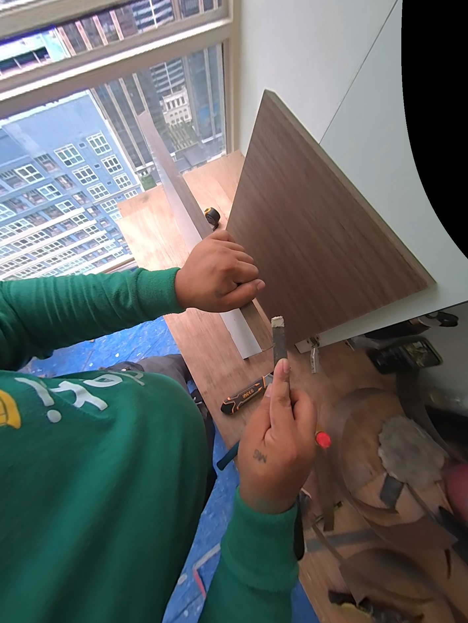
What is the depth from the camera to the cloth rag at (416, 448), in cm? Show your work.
Edge pixels: (383, 424), (440, 480)
Real span across the view ~ 24.1 cm
Apparent span = sqrt((440 - 383)**2 + (480 - 424)**2) = 80 px
Focal length ~ 200 px
Depth = focal length * real span / apparent span = 200 * 24.1 / 80 = 60.2 cm
